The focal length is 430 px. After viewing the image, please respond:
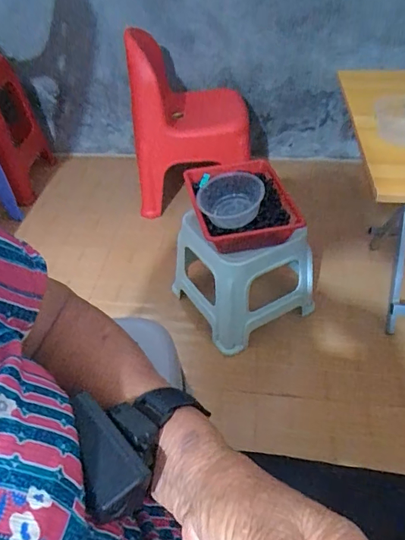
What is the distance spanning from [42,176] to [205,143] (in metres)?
0.654

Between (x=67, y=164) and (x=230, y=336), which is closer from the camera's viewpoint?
(x=230, y=336)

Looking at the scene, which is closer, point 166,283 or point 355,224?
point 166,283

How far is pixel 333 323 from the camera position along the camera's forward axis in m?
1.121

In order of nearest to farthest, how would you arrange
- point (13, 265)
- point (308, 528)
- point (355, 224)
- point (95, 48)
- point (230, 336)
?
point (308, 528) → point (13, 265) → point (230, 336) → point (95, 48) → point (355, 224)

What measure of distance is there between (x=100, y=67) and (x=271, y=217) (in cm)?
93.1

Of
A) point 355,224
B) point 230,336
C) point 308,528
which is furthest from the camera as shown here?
point 355,224

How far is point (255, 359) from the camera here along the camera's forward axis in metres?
1.072

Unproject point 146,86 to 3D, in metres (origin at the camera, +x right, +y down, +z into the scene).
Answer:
(-0.157, -0.519, 1.209)

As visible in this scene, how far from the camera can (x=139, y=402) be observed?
0.275 m

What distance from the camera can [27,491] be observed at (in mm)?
193

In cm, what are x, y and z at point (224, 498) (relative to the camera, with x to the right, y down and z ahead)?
(1.1, 11.2, 20.9)

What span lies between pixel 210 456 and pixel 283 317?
3.031 feet

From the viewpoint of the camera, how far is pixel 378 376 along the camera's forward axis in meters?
1.027

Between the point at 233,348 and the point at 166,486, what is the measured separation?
82.5 cm

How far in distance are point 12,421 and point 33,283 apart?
0.112 metres

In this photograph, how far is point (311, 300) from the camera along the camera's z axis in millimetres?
1147

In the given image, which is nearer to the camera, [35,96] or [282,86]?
[282,86]

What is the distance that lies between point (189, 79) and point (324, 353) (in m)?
1.024

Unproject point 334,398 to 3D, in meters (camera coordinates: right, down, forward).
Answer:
(0.303, 0.296, 0.989)

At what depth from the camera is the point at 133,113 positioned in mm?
1295

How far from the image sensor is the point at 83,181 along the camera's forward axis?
5.136ft

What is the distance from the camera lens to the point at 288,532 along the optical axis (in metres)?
0.194
